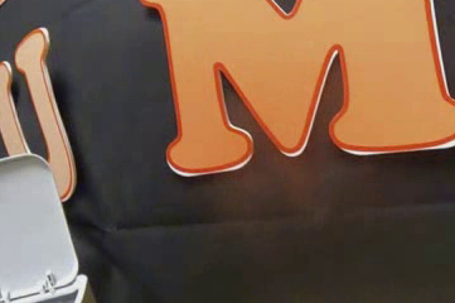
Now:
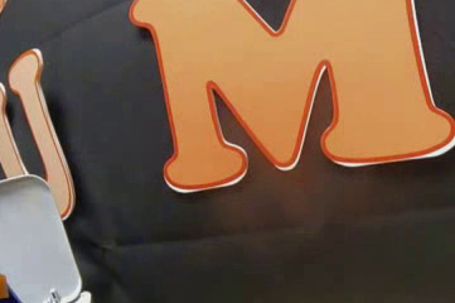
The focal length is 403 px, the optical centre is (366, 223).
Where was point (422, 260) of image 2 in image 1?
[429, 255]
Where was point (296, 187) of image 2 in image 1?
[302, 174]
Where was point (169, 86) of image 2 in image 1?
[175, 67]
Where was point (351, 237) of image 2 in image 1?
[356, 229]
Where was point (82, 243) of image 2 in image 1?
[81, 225]
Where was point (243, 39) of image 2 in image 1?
[254, 21]
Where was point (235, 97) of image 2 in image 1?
[242, 80]
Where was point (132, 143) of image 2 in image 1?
[136, 124]
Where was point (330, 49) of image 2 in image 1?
[343, 34]
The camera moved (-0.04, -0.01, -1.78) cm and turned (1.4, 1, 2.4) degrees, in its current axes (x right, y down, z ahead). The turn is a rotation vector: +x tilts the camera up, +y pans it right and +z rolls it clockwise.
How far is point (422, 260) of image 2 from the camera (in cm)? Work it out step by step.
Same point in image 1: (429, 255)
Lens distortion: too large to triangulate
Depth by eye ~ 59.5 cm
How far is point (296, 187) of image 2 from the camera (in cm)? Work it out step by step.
Same point in image 1: (302, 174)
Lens distortion: too large to triangulate
Depth by eye ~ 56.8 cm
